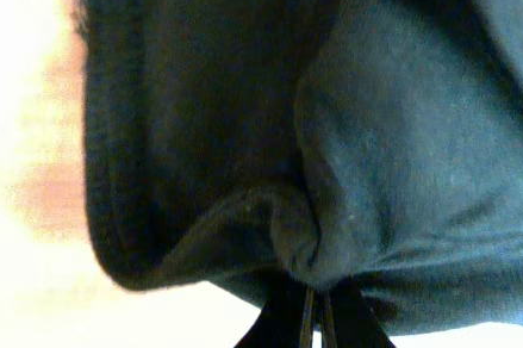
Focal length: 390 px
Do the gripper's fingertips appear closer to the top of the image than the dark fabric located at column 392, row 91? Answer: no
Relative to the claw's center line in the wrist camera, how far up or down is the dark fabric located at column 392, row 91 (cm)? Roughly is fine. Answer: up by 4
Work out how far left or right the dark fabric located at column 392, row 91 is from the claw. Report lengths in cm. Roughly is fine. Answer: right by 2
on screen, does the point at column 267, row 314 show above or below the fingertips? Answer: below
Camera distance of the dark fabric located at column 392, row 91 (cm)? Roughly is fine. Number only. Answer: 10
